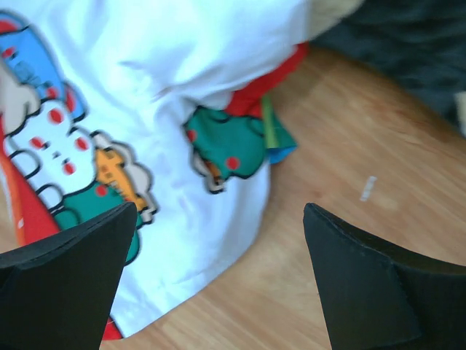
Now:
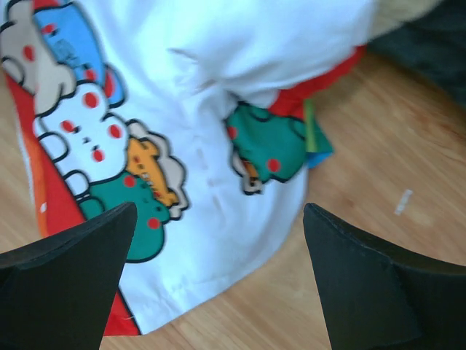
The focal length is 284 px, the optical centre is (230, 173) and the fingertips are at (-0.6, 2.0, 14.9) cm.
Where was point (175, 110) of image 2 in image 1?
[133, 119]
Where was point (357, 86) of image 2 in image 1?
[315, 81]
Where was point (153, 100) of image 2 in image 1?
[112, 111]
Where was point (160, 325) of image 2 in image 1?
[142, 327]
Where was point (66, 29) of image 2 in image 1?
[24, 51]
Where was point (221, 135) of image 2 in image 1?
[181, 139]
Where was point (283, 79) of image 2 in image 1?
[231, 81]
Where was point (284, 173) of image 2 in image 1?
[244, 169]
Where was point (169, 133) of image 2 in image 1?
[131, 141]
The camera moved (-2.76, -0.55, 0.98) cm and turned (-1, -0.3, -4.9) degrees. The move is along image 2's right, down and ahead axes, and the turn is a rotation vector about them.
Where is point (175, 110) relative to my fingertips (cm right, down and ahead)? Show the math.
In image 1: (133, 119)
Lens distortion: small
Corrected for the turn = (133, 119) rotated by (1, 0.3, 4.9) degrees = (139, 106)
Parallax in x = 139 − 175 = -36 px
Pixels from centre = 139 − 230 = -91 px
Depth = (focal length × move right − pixels from centre × move ahead) ÷ parallax = (284 × (-2.76) − (-91) × 0.98) ÷ (-36) = (-783.84 − (-89.18)) ÷ (-36) = -694.66 ÷ (-36) = 19.3 cm
Right of the camera = (x − centre x) × depth ÷ focal length = (175 − 230) × 19.3 ÷ 284 = -3.7 cm
Down from the camera = (y − centre y) × depth ÷ focal length = (110 − 173) × 19.3 ÷ 284 = -4.3 cm
Offset = (right, down, depth) − fingertips = (-3.7, -4.3, 19.3) − (-0.6, 2.0, 14.9) = (-3.1, -6.3, 4.4) cm
Is that point where the fingertips would close? no
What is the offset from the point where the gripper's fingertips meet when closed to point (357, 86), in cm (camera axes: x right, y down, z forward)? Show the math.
In image 1: (315, 81)
Lens distortion: small
Corrected for the turn = (315, 81) rotated by (1, 0.3, 4.9) degrees = (325, 83)
Parallax in x = 325 − 357 = -32 px
Pixels from centre = 325 − 230 = 95 px
Depth = (focal length × move right − pixels from centre × move ahead) ÷ parallax = (284 × (-2.76) − 95 × 0.98) ÷ (-32) = (-783.84 − 93.1) ÷ (-32) = -876.94 ÷ (-32) = 27.4 cm
Right of the camera = (x − centre x) × depth ÷ focal length = (357 − 230) × 27.4 ÷ 284 = 12.3 cm
Down from the camera = (y − centre y) × depth ÷ focal length = (86 − 173) × 27.4 ÷ 284 = -8.4 cm
Offset = (right, down, depth) − fingertips = (12.3, -8.4, 27.4) − (-0.6, 2.0, 14.9) = (12.9, -10.4, 12.5) cm
Is that point where the fingertips would close? no
